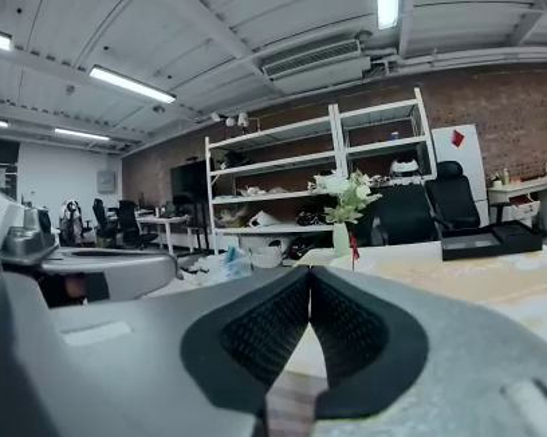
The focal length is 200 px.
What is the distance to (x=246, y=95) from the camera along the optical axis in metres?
3.080

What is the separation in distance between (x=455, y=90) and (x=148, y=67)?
4.224m

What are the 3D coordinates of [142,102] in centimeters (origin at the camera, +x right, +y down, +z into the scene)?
(-244.6, -189.8, 302.7)

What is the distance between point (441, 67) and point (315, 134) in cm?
201.9

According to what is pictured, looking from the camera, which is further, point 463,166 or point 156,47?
point 156,47

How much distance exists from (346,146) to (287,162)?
0.813 meters

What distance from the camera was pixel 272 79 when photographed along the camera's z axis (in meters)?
2.276

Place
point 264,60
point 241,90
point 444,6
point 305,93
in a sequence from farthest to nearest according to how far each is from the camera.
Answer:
point 241,90 → point 305,93 → point 264,60 → point 444,6

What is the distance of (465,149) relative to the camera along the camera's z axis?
138.7 cm

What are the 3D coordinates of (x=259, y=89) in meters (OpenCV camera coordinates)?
(-0.306, -2.100, 2.920)

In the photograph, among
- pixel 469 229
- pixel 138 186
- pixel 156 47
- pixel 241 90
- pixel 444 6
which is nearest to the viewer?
pixel 469 229

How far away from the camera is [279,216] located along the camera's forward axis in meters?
2.959

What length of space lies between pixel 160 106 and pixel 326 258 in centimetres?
330.6

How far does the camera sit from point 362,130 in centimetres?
234.9

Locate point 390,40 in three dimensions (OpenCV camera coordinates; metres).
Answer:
(1.421, -2.189, 1.615)

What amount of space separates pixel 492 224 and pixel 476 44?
325.7 cm

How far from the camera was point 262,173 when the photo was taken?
3.177 meters

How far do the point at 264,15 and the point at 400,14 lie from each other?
1404mm

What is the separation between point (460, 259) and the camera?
43.0 cm

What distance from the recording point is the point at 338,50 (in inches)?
65.96

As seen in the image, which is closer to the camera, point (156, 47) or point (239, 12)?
point (239, 12)

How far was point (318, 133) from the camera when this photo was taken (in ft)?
8.516

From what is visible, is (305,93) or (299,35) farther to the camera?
(305,93)
